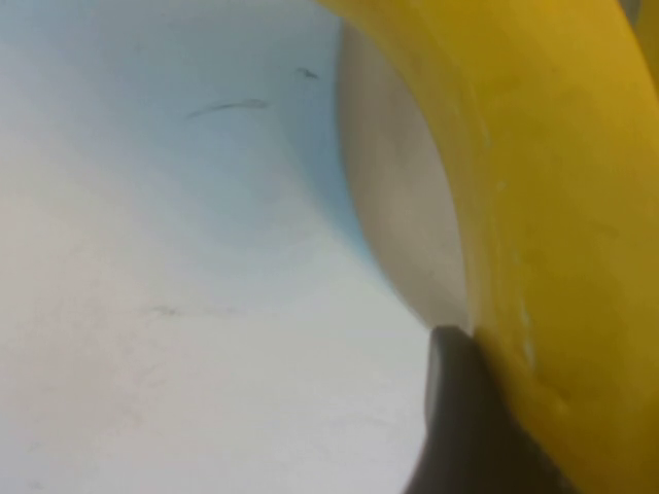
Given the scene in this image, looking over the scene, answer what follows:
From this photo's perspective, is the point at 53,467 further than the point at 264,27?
Yes

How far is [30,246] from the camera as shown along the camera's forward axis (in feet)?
0.676

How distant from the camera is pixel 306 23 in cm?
18.3

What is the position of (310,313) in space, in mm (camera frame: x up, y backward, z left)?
(-18, -208, 6)

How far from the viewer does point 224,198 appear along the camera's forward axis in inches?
7.85

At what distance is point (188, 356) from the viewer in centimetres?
21.3

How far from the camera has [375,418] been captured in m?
0.217

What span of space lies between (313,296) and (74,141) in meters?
0.090

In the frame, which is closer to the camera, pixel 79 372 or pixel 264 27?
pixel 264 27

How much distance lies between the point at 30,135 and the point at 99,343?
2.80 inches

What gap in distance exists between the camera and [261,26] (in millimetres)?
184

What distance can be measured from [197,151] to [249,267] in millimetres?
40

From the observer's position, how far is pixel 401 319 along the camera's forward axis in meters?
0.207

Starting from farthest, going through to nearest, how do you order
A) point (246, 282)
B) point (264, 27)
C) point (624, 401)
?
point (246, 282) → point (264, 27) → point (624, 401)

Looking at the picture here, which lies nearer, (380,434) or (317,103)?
(317,103)

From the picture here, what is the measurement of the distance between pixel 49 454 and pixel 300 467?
0.295 feet

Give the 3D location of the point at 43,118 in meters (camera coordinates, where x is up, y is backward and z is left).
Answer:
(0.044, -0.196, 0.088)

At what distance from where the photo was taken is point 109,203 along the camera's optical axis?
201 mm

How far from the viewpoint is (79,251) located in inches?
8.10

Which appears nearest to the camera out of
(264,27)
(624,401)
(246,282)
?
(624,401)

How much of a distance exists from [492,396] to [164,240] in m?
0.141

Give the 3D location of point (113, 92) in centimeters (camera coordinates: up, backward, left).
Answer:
(5.2, -19.3, 6.6)

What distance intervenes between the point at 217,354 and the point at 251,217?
4.9cm
